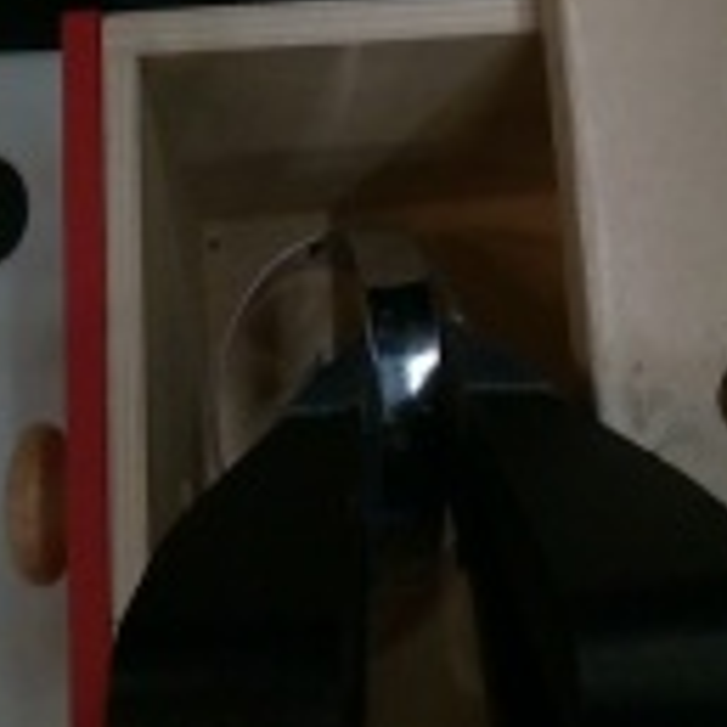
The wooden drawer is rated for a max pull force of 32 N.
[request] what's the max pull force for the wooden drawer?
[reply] The wooden drawer is rated for 32 N.
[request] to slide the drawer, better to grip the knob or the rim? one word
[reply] Knob
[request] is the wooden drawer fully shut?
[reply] No, it's open and you can see inside it.
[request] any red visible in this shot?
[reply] Yes, a strip at left
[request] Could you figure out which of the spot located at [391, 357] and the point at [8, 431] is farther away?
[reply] the point at [8, 431]
